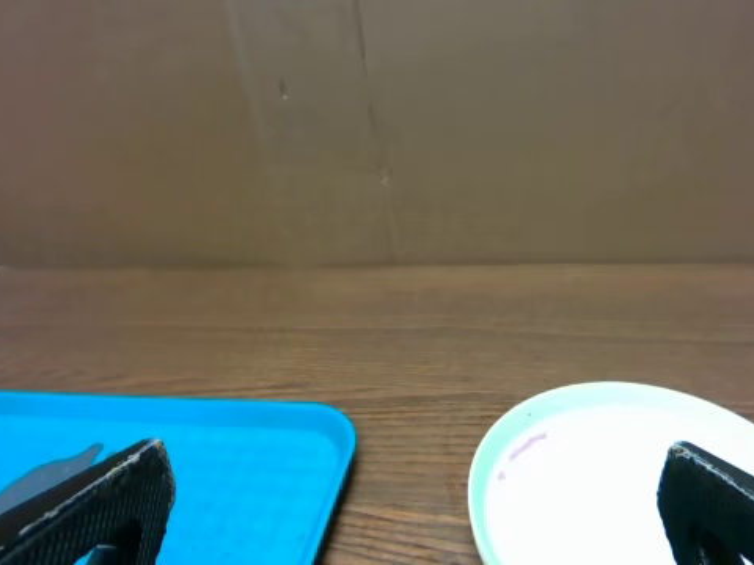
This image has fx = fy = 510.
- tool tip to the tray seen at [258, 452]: 30.7 centimetres
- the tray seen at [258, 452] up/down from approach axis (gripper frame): 19.4 centimetres down
